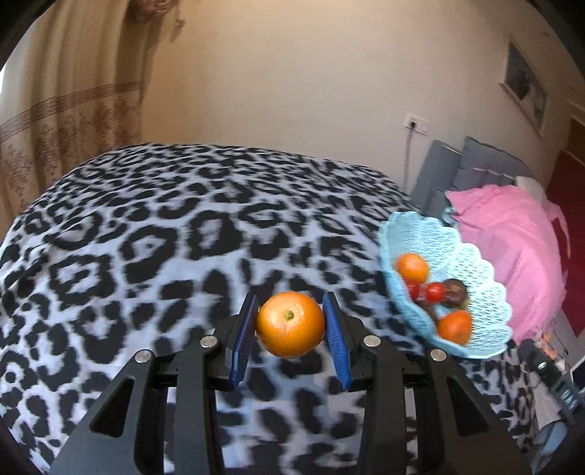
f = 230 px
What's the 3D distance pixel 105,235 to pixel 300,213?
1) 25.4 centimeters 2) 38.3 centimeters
1) 25.4 centimeters

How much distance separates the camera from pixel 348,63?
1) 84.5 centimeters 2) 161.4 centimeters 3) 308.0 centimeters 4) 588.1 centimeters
1) 84.5 centimeters

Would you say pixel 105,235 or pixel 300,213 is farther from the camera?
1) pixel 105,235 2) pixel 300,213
2) pixel 300,213

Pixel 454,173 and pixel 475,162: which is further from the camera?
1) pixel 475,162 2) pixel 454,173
2) pixel 454,173

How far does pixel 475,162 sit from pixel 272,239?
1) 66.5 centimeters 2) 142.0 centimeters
2) 142.0 centimeters

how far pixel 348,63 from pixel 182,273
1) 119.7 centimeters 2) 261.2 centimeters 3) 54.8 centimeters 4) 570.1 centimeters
1) 119.7 centimeters

